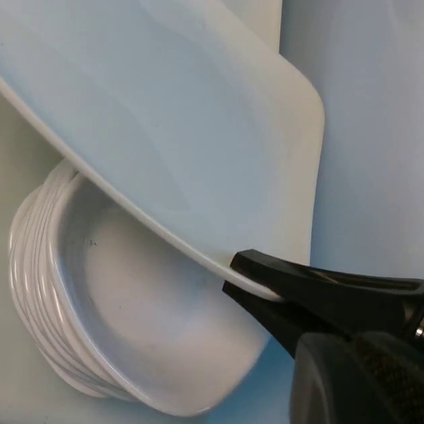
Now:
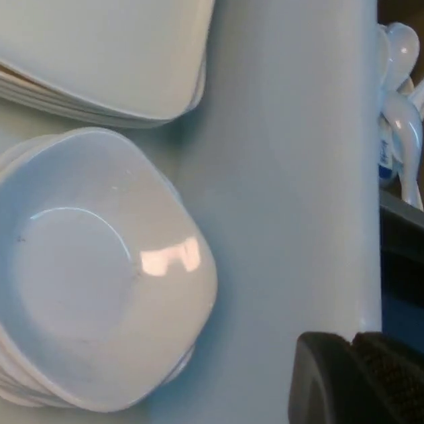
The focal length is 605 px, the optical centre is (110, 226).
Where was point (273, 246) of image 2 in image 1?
[340, 258]
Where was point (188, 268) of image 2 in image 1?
hidden
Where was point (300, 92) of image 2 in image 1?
[377, 107]
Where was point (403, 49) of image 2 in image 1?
out of view
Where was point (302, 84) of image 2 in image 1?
[380, 100]
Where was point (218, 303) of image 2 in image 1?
hidden
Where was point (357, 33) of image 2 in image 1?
out of view
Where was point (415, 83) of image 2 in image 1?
out of view
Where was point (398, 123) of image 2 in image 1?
out of view
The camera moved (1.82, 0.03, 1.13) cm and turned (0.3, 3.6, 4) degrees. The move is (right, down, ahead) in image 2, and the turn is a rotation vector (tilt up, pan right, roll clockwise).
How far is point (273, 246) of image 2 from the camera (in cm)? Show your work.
Same point in image 1: (340, 258)
Lens distortion: small
Without the rotation = (340, 258) rotated by (-0.3, -3.6, -4) degrees = (299, 246)
Disparity in x = 299 - 273 = 26 px
Pixels from centre = 299 - 110 = 189 px
Depth = (focal length * move right - pixels from centre * move ahead) / disparity = (605 * 1.82 - 189 * 1.13) / 26 = (1101.1 - 213.57) / 26 = 887.53 / 26 = 34.1 cm
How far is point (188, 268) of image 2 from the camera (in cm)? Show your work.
Same point in image 1: hidden, so can't triangulate
Depth by eye ~ 32.2 cm
